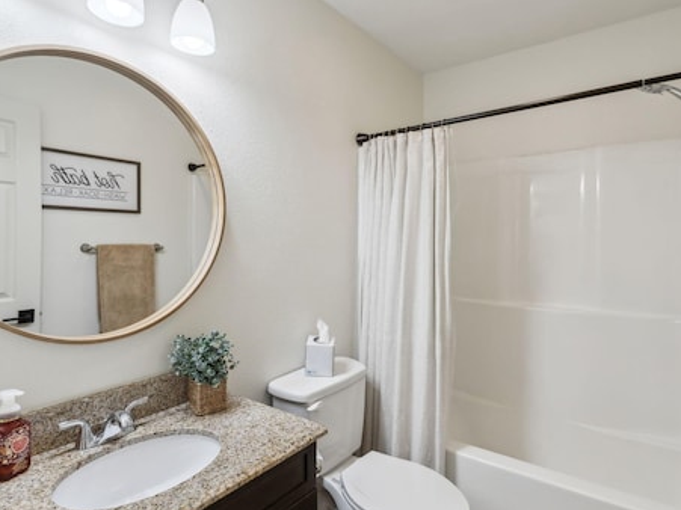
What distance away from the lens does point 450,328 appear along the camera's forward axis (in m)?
1.87

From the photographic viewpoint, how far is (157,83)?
1.24 meters

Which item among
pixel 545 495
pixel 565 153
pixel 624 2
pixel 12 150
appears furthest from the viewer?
pixel 565 153

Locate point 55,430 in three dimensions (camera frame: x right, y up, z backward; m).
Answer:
(-0.72, -0.44, -1.04)

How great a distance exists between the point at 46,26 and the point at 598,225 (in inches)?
96.1

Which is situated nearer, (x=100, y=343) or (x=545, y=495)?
(x=100, y=343)

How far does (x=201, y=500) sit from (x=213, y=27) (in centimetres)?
136

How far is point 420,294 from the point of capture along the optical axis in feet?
6.05

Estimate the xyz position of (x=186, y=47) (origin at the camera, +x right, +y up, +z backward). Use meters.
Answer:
(-0.48, 0.65, -1.26)

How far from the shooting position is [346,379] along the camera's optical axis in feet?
5.53

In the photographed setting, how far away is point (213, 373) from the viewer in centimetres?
125

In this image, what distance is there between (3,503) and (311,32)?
187cm

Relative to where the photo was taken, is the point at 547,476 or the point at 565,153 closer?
the point at 547,476

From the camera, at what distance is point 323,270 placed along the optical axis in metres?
1.90

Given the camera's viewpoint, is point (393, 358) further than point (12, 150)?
Yes

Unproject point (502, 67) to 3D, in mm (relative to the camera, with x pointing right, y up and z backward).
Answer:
(962, 1121, -2427)

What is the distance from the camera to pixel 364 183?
204cm

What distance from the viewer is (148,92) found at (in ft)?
4.07

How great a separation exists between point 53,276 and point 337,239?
1.18 metres

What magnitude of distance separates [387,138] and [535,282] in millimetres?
1207

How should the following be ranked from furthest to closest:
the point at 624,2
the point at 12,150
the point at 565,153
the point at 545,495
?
the point at 565,153 > the point at 624,2 > the point at 545,495 > the point at 12,150

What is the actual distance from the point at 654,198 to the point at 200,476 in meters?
2.31

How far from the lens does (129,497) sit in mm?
1053
